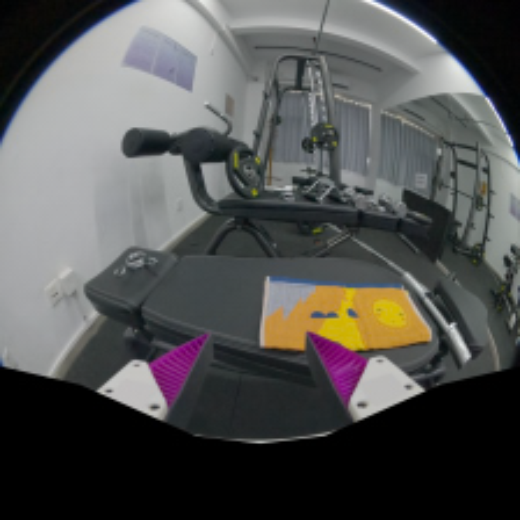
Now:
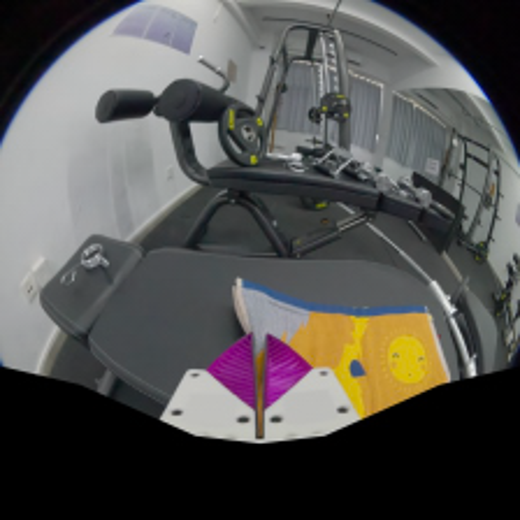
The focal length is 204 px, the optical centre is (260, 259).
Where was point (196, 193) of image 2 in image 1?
[203, 224]
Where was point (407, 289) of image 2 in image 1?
[373, 274]
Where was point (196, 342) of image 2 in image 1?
[224, 302]
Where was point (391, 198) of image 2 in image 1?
[368, 214]
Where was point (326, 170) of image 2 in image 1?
[313, 197]
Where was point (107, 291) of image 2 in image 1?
[154, 281]
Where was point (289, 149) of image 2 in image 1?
[285, 181]
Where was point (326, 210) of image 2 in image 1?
[320, 233]
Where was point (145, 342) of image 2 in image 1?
[189, 304]
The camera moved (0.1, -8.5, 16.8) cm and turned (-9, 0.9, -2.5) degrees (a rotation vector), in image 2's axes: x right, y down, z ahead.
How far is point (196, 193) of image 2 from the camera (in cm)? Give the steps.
Same point in image 1: (203, 224)
Lens distortion: small
Without the rotation = (203, 224) rotated by (9, -0.9, 2.5) degrees = (199, 187)
Shift in y = 187 - 193 = -6 px, too small to triangulate
Depth ≈ 196.8 cm
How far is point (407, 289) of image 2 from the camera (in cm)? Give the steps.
Same point in image 1: (373, 274)
Lens distortion: too large to triangulate
Depth ≈ 33.0 cm
